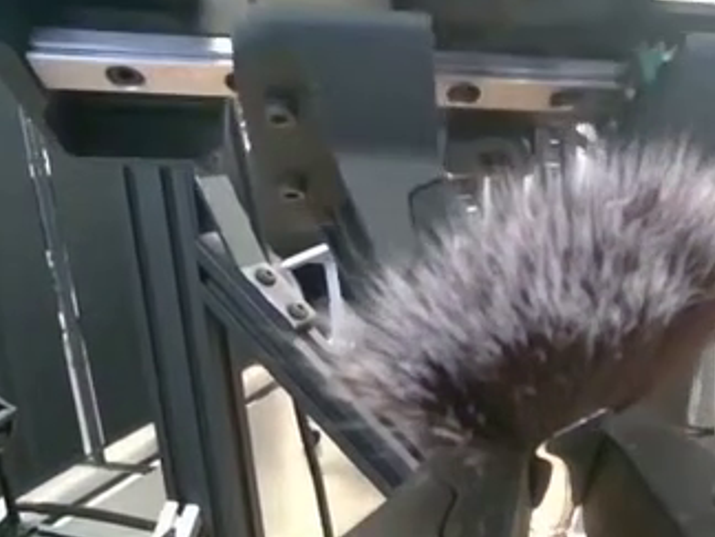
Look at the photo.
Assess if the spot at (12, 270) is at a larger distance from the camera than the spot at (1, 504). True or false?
true

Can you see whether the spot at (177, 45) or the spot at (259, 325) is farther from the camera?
the spot at (259, 325)

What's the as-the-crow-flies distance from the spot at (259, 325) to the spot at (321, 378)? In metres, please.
approximately 0.036 m

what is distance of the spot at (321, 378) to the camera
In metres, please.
approximately 0.287 m

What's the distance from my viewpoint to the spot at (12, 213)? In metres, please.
approximately 2.400 m

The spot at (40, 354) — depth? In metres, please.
approximately 2.528 m

